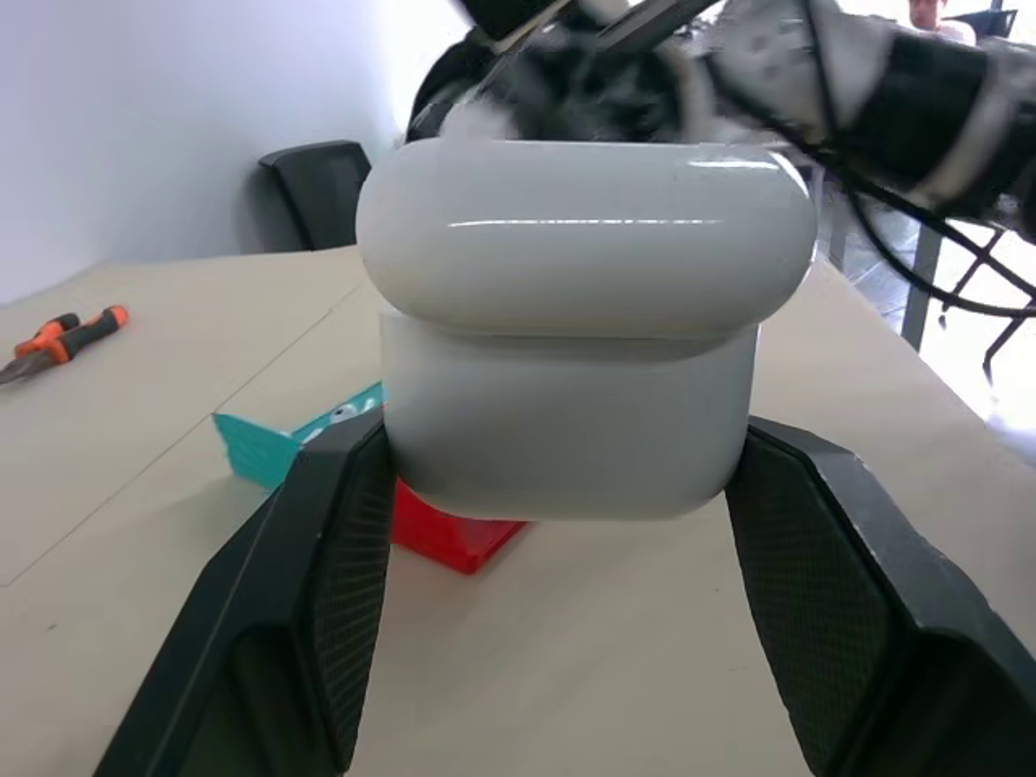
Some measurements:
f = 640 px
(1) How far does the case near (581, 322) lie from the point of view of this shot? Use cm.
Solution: 7.4
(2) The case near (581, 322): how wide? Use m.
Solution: 0.048
